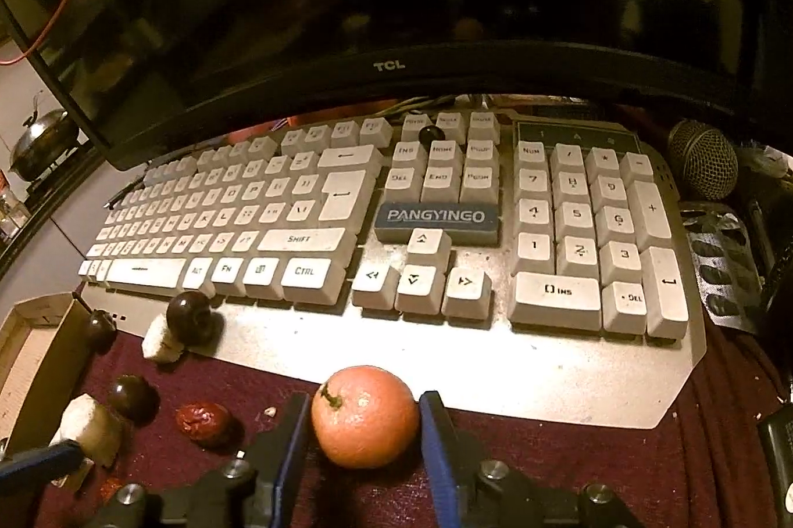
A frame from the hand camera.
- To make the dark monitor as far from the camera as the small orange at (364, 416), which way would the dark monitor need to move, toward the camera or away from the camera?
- Toward the camera.
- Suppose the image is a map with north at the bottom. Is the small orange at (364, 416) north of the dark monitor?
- Yes.
